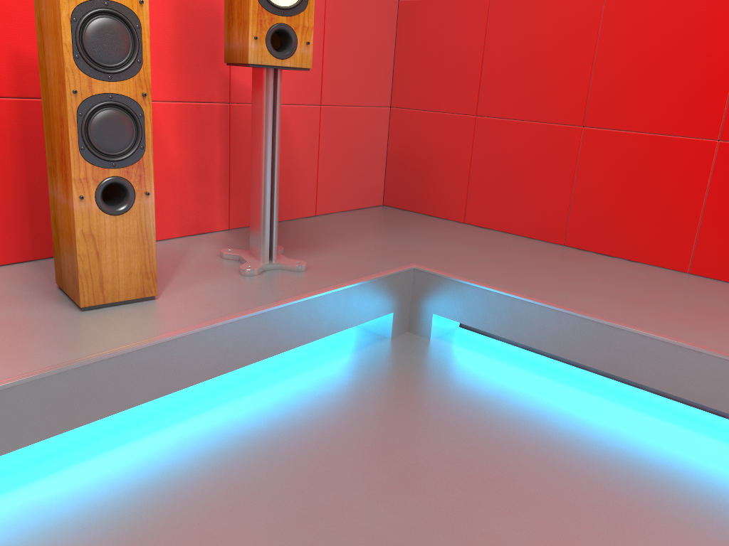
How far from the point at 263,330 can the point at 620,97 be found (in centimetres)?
168

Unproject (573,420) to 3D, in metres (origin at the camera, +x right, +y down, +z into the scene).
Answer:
(0.58, 0.41, 1.77)

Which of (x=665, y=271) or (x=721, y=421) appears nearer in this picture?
(x=721, y=421)

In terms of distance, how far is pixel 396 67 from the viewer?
310 centimetres

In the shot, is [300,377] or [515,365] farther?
[515,365]

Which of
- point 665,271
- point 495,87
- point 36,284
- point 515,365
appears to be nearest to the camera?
point 36,284

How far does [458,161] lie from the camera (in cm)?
297

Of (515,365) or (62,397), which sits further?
(515,365)

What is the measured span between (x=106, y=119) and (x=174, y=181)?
80cm

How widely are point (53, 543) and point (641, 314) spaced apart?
1640 millimetres

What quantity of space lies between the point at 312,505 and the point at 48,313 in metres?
0.84

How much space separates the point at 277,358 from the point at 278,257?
35cm

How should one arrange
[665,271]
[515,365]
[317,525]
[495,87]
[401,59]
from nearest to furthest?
[317,525]
[515,365]
[665,271]
[495,87]
[401,59]

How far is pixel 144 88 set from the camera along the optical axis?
157 centimetres

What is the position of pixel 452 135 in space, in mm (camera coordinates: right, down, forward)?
(413, -647, 2964)

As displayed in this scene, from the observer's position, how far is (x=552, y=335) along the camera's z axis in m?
1.94

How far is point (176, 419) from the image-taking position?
163cm

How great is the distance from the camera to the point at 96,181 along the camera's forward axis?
1.56 meters

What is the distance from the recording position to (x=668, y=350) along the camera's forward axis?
5.66 feet

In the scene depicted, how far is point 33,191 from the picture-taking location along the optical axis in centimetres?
195

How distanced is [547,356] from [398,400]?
2.17ft

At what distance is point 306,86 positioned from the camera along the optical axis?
271cm

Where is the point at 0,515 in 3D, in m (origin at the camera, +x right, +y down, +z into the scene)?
(-0.72, 0.48, 1.25)
